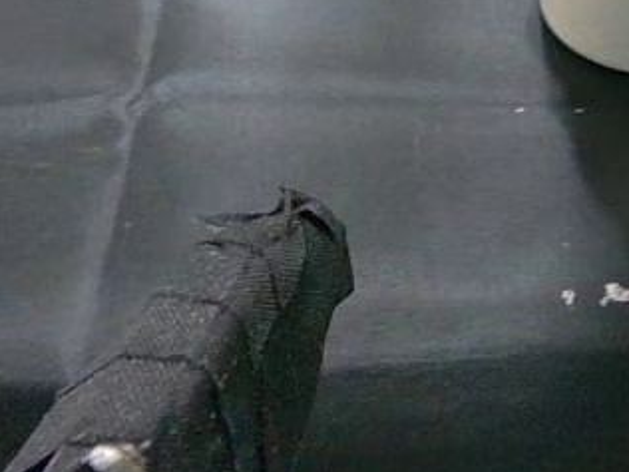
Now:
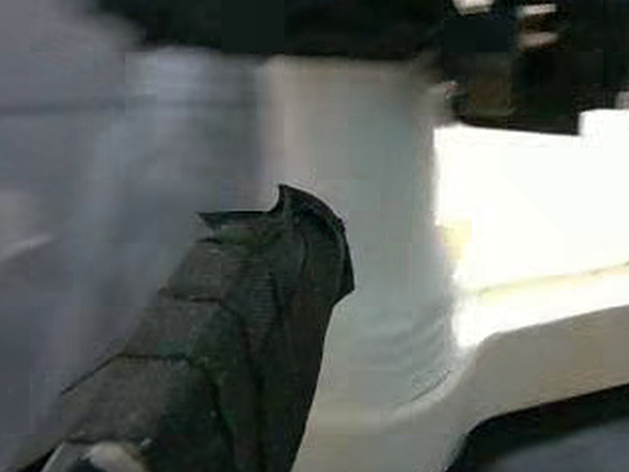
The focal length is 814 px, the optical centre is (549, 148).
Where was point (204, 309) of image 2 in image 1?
on the gripper
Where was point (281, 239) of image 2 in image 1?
on the gripper
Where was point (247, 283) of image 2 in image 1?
on the gripper
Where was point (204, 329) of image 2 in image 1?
on the gripper
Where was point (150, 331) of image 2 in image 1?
on the gripper
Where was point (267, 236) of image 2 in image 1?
on the gripper
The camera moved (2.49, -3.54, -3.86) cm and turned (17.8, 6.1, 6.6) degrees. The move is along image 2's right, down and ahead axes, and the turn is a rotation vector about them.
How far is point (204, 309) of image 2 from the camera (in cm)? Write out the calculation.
Match in image 1: it moves with the camera, so can't triangulate
Depth ≈ 7.2 cm
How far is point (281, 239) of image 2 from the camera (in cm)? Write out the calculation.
Match in image 1: it moves with the camera, so can't triangulate
Depth ≈ 8.6 cm
